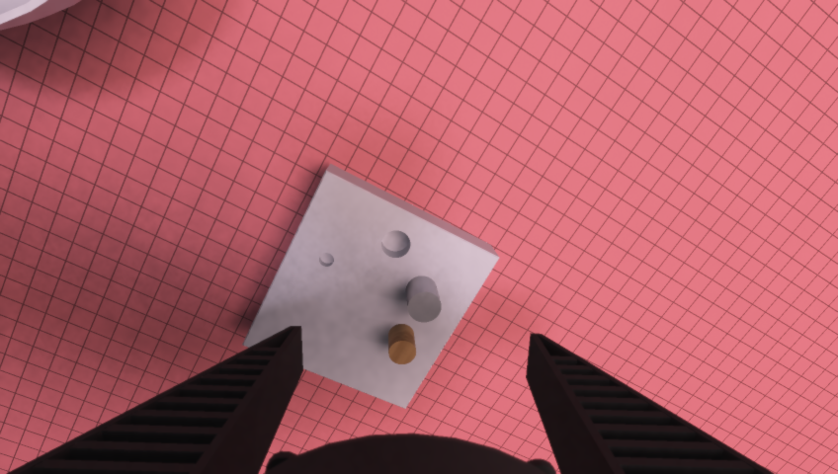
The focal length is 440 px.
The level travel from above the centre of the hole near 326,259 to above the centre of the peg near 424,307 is 4 centimetres.
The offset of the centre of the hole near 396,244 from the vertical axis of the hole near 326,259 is 3 centimetres.
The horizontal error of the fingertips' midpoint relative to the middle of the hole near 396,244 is 2 centimetres.
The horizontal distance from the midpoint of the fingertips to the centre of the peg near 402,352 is 2 centimetres.
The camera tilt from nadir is 19 degrees.
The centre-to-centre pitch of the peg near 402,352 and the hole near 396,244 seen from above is 4 centimetres.
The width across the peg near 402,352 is 1 centimetre.
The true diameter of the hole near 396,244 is 1 centimetre.
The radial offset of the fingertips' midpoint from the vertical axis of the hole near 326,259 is 3 centimetres.
